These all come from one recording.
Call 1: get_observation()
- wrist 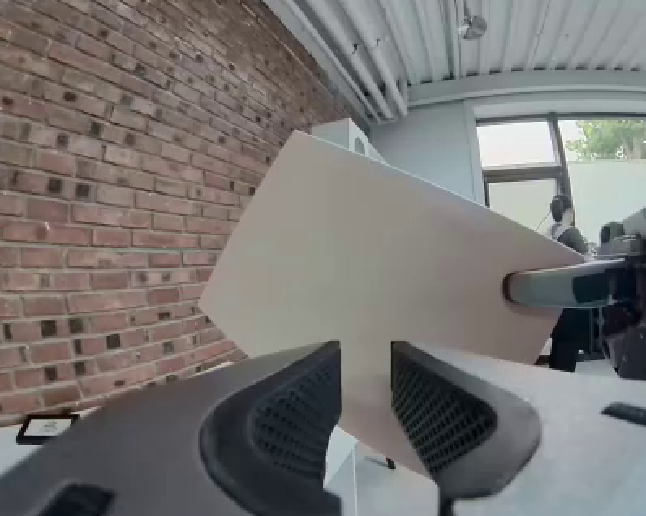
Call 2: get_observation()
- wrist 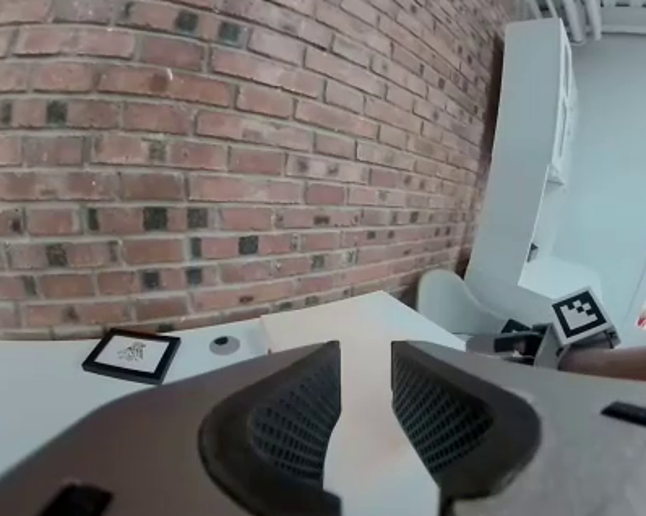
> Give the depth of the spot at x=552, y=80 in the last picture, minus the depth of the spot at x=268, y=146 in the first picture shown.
-0.62 m.
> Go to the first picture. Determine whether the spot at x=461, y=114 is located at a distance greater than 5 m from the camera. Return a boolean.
False
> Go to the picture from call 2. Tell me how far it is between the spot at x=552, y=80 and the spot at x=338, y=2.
0.88 m.
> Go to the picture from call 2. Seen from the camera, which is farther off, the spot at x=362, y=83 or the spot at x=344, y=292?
The spot at x=344, y=292.
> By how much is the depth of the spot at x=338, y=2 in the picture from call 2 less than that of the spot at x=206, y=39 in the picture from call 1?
0.37 m.
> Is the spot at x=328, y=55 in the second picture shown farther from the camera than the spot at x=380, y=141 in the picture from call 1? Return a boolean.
False
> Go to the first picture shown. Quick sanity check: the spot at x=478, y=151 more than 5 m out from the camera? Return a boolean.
False
